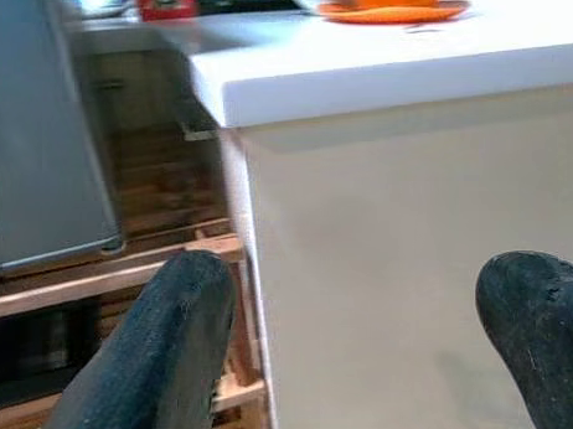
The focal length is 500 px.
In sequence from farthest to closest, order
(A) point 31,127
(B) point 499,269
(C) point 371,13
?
(C) point 371,13, (A) point 31,127, (B) point 499,269

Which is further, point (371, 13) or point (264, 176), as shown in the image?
point (371, 13)

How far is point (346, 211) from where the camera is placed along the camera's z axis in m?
0.457

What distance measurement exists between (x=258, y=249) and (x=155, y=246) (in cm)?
11.7

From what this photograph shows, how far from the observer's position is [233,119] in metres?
0.384

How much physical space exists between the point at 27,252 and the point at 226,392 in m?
0.253

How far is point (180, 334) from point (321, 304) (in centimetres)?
43.8

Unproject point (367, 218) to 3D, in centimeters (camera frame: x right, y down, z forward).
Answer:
(7.6, 0.4, 46.8)

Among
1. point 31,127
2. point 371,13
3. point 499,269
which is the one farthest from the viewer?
point 371,13

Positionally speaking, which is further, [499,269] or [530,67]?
[530,67]

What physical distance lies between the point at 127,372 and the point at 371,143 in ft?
1.283

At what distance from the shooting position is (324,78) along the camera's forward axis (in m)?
0.389

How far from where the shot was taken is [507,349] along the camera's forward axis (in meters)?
0.086

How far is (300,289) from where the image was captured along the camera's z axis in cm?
48.2

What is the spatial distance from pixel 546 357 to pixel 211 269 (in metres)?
0.057

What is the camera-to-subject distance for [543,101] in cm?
46.8

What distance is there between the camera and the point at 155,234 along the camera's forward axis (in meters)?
0.523

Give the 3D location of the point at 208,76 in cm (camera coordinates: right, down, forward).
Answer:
(-5.9, -10.6, 39.8)

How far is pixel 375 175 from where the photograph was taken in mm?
448

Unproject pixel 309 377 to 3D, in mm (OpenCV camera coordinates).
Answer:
(26, 180, 545)

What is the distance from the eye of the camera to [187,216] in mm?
560

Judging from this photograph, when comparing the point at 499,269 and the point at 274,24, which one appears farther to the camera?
the point at 274,24

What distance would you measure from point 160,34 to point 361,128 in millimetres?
514
